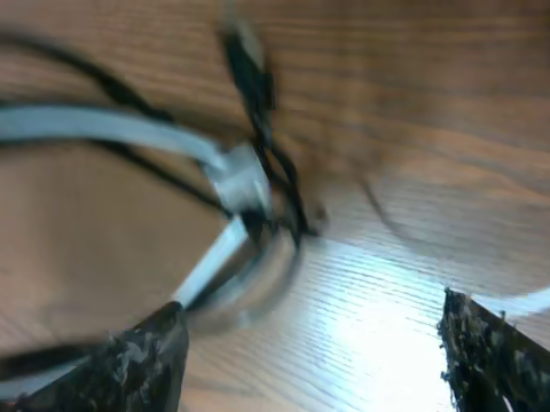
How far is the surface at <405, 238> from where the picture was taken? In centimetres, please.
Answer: 21.5 centimetres
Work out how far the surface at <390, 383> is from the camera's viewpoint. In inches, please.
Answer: 9.1 inches
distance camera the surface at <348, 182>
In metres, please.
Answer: 0.229 metres
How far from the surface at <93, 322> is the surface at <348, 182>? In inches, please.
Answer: 12.4 inches
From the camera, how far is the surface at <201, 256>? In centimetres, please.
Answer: 30.4 centimetres
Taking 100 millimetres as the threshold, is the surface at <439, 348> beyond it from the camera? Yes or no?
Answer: Yes
